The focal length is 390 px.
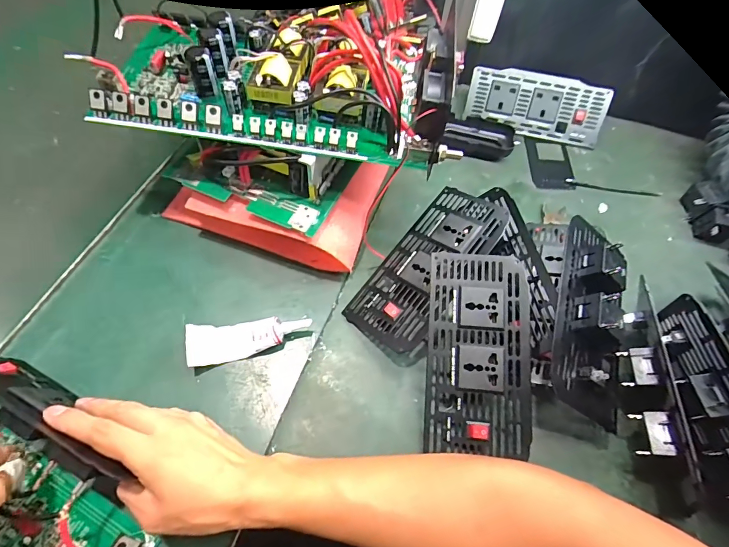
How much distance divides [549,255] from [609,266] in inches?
3.04

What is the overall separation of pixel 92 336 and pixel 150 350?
0.187 feet

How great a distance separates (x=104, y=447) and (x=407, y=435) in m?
0.236

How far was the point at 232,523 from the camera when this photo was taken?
28.0 cm

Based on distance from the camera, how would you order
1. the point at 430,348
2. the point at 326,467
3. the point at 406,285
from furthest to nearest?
the point at 406,285
the point at 430,348
the point at 326,467

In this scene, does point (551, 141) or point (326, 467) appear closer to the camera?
point (326, 467)

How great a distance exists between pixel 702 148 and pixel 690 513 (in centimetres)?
43.3

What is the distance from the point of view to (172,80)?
41.2cm

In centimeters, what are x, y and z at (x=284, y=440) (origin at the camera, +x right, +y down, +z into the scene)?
(-7.2, 15.1, 35.2)

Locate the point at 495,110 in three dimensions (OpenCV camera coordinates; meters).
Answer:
(0.189, -0.234, 0.559)

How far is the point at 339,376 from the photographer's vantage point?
0.380m

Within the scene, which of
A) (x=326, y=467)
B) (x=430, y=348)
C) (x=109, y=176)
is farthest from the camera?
(x=109, y=176)

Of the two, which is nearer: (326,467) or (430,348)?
(326,467)

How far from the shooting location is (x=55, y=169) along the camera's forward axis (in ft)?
1.658

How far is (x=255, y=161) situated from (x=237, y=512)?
0.308m

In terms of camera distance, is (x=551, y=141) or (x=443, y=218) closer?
(x=443, y=218)

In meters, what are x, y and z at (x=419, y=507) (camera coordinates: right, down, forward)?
(0.038, 0.162, 0.270)

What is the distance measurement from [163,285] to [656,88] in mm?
723

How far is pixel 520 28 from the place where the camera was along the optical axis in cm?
56.9

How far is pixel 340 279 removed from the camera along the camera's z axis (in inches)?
17.18

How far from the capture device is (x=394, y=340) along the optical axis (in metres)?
0.380

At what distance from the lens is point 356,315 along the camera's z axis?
1.337 ft

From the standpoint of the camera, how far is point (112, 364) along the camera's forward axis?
1.239ft
